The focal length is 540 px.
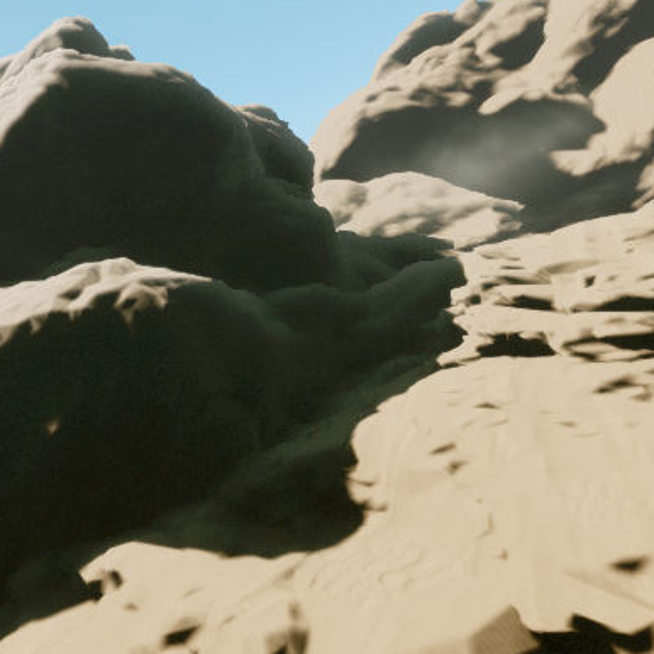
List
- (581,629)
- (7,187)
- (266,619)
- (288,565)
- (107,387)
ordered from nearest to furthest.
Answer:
(581,629), (266,619), (288,565), (107,387), (7,187)

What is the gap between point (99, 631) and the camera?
9313mm

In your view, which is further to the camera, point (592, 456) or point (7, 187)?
point (7, 187)

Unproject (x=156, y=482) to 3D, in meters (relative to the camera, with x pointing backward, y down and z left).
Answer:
(-13.04, 3.79, 4.23)

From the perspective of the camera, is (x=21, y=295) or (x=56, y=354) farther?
(x=21, y=295)

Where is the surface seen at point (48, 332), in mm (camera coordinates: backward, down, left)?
(-14049, 157, 7706)

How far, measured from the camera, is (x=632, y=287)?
558 inches

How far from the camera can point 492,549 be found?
31.2 feet

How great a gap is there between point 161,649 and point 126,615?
4.14 feet

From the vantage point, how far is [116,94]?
28.7 metres

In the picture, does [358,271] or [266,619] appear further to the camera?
[358,271]

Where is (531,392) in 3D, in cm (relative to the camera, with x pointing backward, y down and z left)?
(-1289, 141, -442)

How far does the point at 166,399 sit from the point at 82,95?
72.8 ft

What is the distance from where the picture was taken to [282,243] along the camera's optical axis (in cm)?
2787

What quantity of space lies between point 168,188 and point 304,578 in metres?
23.3

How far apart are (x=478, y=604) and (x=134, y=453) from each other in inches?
330

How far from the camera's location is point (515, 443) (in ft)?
38.5

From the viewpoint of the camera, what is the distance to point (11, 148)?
2411cm

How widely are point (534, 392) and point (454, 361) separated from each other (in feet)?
12.0

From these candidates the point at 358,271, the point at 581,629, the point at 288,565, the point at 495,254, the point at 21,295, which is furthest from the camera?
the point at 358,271

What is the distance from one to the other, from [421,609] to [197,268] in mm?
19817

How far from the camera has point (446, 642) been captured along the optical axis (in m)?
8.00

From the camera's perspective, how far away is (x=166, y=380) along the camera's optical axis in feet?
45.0
